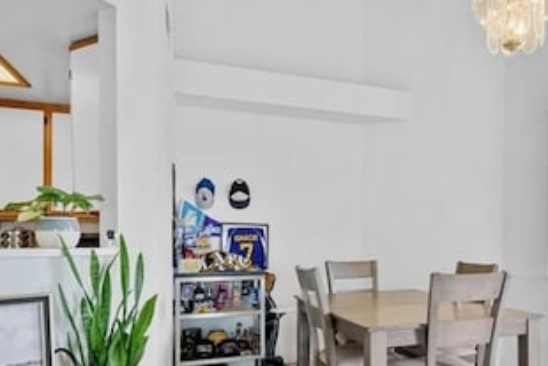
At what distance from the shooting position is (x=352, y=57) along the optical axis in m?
5.14

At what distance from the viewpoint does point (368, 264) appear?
13.0ft

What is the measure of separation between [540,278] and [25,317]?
11.2 ft

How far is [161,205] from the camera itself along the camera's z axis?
2.88 m

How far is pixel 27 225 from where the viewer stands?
7.82ft

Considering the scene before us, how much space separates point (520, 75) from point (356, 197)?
1855mm

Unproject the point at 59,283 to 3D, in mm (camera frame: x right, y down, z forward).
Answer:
(-841, 419, 2214)

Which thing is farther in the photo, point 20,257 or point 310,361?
point 310,361

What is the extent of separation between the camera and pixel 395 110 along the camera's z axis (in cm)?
469

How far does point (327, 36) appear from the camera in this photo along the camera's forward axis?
5103 millimetres

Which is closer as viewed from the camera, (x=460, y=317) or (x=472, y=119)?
(x=460, y=317)

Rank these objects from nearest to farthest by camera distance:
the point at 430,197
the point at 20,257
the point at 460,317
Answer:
the point at 20,257 → the point at 460,317 → the point at 430,197

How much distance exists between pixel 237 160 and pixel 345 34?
65.2 inches

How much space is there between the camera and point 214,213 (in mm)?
4676

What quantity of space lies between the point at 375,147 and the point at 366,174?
0.90ft

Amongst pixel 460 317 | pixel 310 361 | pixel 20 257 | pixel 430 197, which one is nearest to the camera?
pixel 20 257

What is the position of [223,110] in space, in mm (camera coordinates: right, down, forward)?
(-395, -609, 4725)

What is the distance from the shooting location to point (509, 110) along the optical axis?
13.8 feet

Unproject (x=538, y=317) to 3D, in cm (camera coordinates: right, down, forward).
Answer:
(143, 72, 251)

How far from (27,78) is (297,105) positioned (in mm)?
1924

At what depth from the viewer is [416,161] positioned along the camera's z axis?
471 centimetres

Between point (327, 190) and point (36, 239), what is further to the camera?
point (327, 190)

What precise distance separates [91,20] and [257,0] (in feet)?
8.28
